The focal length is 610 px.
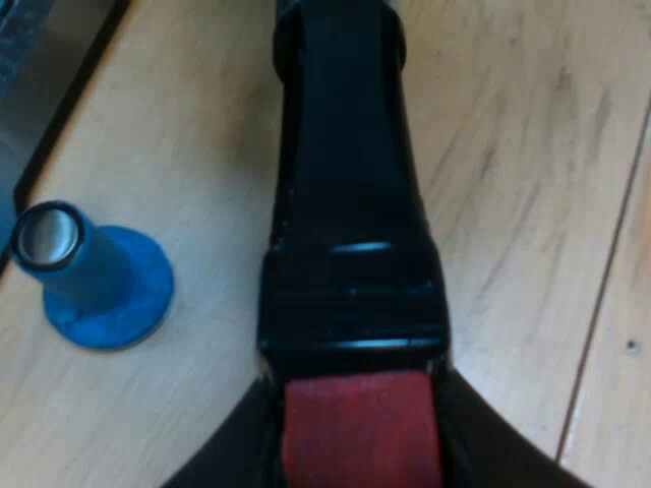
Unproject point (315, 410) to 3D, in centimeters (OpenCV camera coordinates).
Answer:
(-0.2, 2.1, 8.4)

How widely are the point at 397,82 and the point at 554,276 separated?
17.9cm

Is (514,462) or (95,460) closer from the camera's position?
(514,462)

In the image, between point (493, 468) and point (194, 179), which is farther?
point (194, 179)

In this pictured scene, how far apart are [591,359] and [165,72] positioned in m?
0.23

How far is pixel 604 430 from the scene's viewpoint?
0.814 ft

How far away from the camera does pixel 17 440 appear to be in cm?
23.8

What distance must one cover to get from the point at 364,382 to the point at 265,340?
0.01 m

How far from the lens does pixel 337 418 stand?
0.08m

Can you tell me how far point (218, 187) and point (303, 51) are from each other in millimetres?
160

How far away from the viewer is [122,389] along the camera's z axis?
9.67 inches

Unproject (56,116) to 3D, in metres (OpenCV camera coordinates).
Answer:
(-0.118, -0.061, 0.264)

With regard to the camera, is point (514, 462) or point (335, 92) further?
point (335, 92)

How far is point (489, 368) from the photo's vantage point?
25.4 cm

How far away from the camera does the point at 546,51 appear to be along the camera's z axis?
30.0cm

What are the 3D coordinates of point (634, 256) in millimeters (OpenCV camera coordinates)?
(130, -1, 270)

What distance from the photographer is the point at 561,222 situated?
0.899 ft

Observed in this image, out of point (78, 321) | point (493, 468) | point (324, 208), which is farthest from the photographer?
point (78, 321)

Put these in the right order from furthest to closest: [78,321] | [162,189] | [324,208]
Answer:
1. [162,189]
2. [78,321]
3. [324,208]

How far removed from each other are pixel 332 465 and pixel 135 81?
9.81 inches

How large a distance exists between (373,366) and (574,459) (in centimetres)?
19.2

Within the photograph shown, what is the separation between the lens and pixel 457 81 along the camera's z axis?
0.29m

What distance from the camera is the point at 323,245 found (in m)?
0.09
